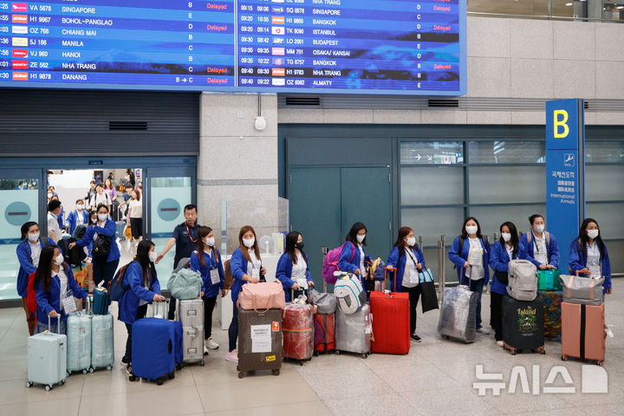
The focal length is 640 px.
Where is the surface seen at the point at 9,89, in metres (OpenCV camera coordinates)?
(-4.33, -1.70, 9.15)

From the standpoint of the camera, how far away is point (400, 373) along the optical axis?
6.48 m

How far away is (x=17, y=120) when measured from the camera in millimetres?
9266

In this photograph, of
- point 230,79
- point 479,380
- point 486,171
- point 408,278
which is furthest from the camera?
point 486,171

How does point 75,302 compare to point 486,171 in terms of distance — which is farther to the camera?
point 486,171

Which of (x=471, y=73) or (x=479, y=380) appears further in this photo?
(x=471, y=73)

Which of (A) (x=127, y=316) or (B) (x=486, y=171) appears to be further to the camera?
(B) (x=486, y=171)

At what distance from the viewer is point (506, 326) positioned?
7156 millimetres

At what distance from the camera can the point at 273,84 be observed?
9.73 m

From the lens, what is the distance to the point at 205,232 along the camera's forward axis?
7.03 meters

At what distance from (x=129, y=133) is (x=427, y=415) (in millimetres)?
6444

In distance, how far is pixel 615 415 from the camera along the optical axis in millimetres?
5270

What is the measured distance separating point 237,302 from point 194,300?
1.48ft

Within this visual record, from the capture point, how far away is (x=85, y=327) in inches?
251

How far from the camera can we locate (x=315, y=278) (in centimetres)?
1053

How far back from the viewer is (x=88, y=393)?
5.91 metres

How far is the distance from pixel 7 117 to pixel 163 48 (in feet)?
8.07

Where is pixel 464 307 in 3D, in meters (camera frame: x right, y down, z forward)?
(1.79, 1.16, 7.49)

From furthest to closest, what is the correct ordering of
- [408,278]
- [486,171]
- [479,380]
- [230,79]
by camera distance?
[486,171]
[230,79]
[408,278]
[479,380]

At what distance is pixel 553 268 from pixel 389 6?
16.1 ft

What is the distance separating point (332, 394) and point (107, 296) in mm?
2545

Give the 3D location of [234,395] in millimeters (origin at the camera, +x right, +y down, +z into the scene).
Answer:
(-710, 1718, 5844)

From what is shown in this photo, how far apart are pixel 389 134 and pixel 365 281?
12.3 ft
